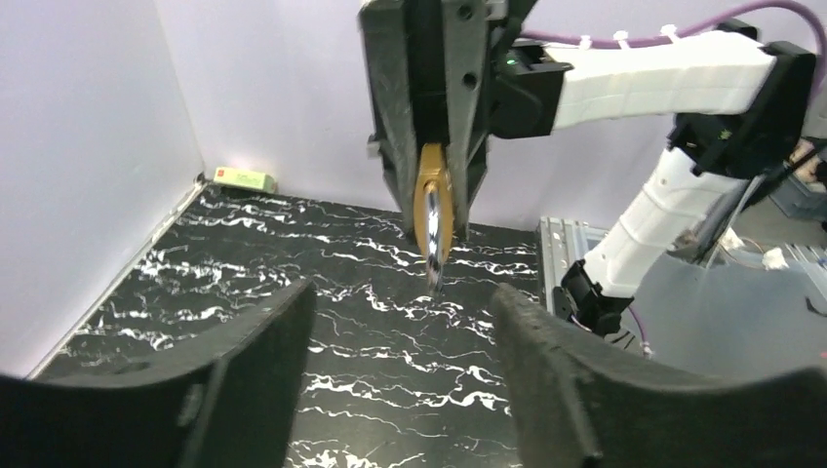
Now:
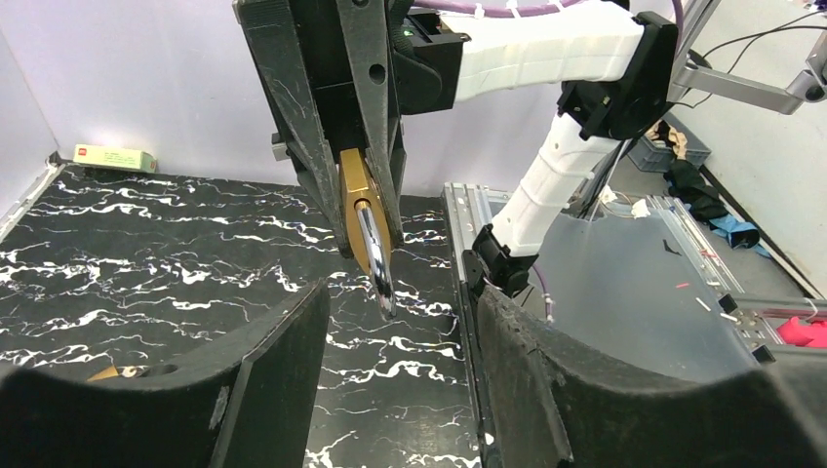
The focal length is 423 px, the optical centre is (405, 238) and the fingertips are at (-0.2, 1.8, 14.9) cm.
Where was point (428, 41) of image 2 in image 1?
[530, 69]
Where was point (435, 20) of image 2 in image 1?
[539, 52]
